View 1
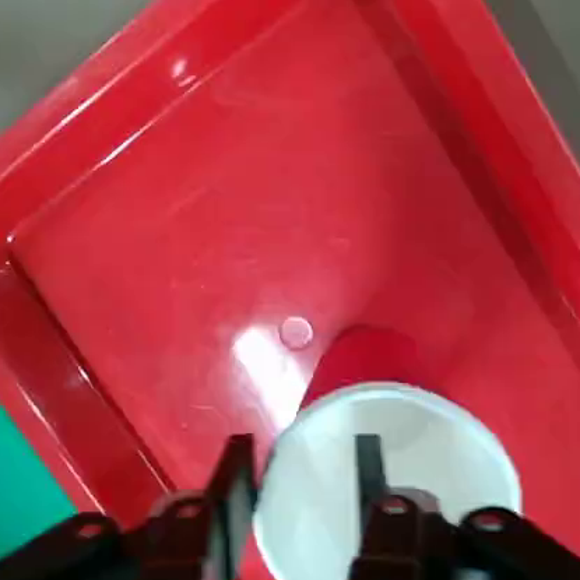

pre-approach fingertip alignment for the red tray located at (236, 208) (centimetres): 4 left and 7 up
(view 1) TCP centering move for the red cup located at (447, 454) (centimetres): 4 right and 1 up
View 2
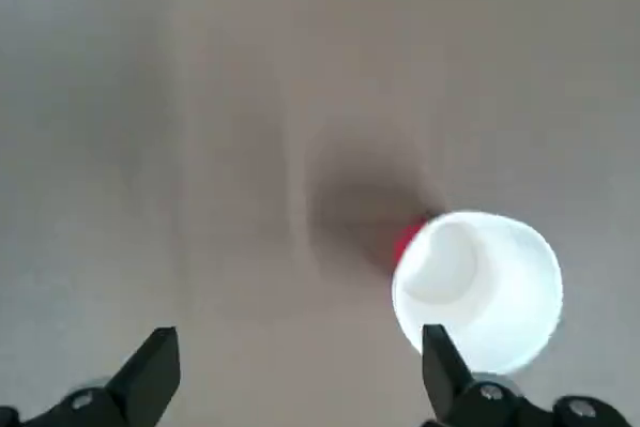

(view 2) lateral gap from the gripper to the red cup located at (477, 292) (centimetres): 10 right
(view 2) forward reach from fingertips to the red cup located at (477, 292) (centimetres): 11
